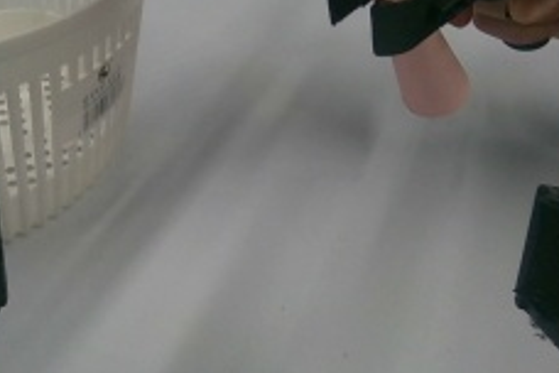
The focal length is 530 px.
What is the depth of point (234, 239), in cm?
24.7
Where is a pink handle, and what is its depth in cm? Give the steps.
Location: (427, 67)
Endpoints: (404, 96), (458, 64)
Apparent span = √((458 − 404)² + (96 − 64)²) = 63 px
Physical span ≈ 2.5 cm
Depth = focal length × physical span ÷ apparent span = 530 × 2.5 ÷ 63 = 21.0 cm
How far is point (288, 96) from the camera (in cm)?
33.1
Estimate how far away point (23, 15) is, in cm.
29.2
